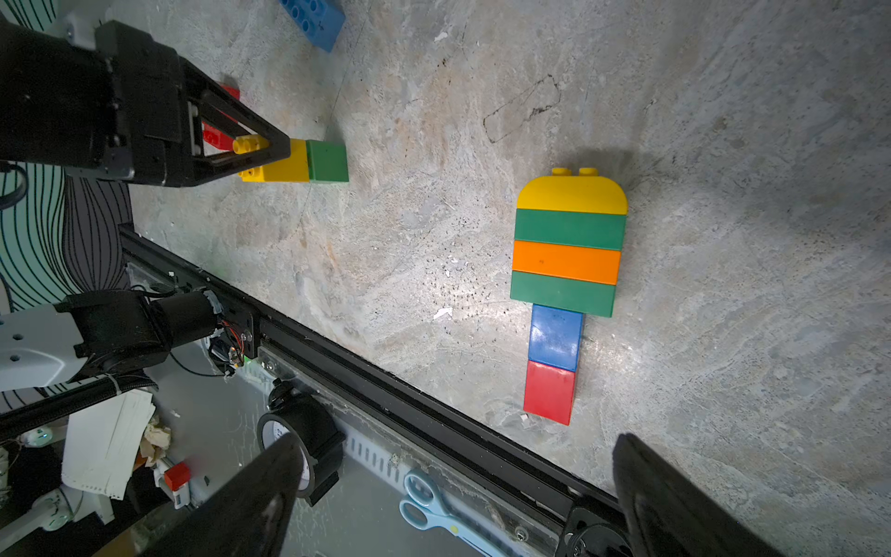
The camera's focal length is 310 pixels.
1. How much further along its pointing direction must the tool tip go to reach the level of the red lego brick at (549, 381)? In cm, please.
10.0 centimetres.
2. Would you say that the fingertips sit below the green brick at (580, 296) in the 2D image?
Yes.
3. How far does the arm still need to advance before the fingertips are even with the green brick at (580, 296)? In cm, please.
10.7 centimetres.
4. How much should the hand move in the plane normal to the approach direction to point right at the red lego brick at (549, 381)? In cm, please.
Right 6.4 centimetres, then down 6.9 centimetres.
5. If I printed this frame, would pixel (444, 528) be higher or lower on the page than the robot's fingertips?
Lower.
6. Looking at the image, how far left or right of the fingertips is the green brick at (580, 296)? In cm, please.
Right 7.7 centimetres.
